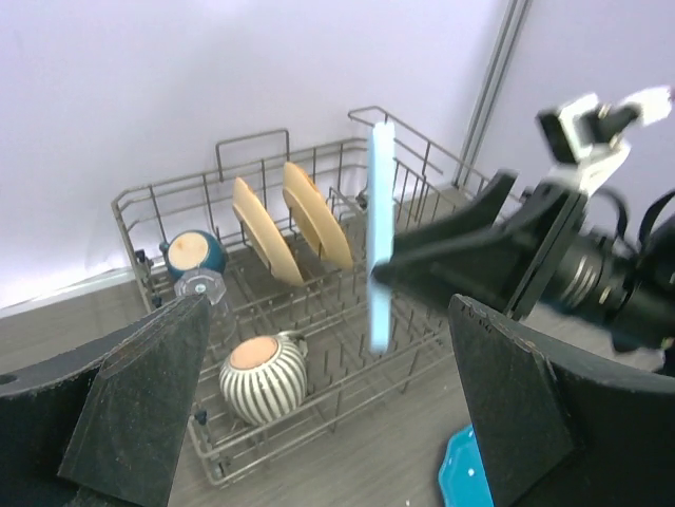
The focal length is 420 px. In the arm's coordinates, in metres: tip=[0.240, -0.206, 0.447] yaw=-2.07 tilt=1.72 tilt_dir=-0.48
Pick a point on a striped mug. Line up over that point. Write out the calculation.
Striped mug: at (264, 374)
Going straight down, the gripper lands: below the picture
Error right in the picture ~ -0.052 m
Error up in the picture ~ 0.155 m
Picture right, in the arm's axes = (cos(yaw), sin(yaw)) = (cos(-2.07), sin(-2.07)) = (-0.479, -0.878)
Picture up, in the arm's axes = (-sin(yaw), cos(yaw)) = (0.878, -0.479)
Move = error right * picture right + error up * picture up = -0.052 * (-0.479, -0.878) + 0.155 * (0.878, -0.479) = (0.161, -0.029) m
Goal = tip + move = (0.240, -0.206) + (0.161, -0.029) = (0.401, -0.235) m
Distance to move = sqrt(0.161**2 + (-0.029)**2) = 0.164 m
Lined up before the move (within 0.02 m)? 0.164 >= 0.02, so no
